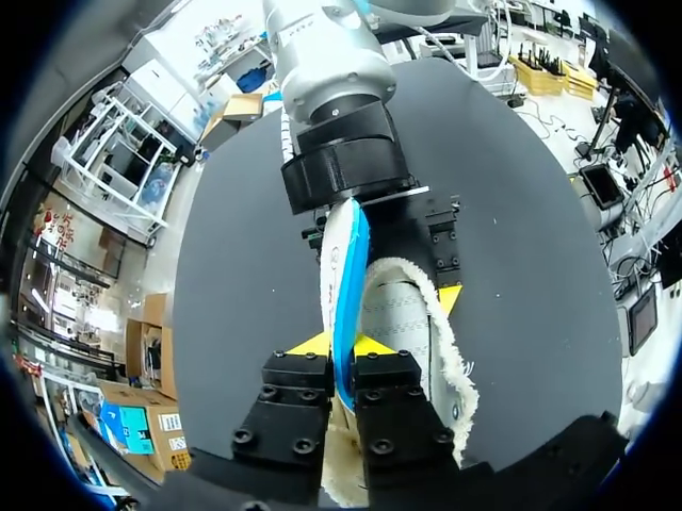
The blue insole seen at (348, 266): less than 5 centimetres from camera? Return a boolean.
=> false
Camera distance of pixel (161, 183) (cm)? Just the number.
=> 221.0
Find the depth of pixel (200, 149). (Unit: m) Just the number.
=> 1.470
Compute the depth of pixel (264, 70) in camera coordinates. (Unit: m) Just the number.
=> 2.802
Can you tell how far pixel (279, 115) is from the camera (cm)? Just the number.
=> 45.2
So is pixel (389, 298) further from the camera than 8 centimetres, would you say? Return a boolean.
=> true
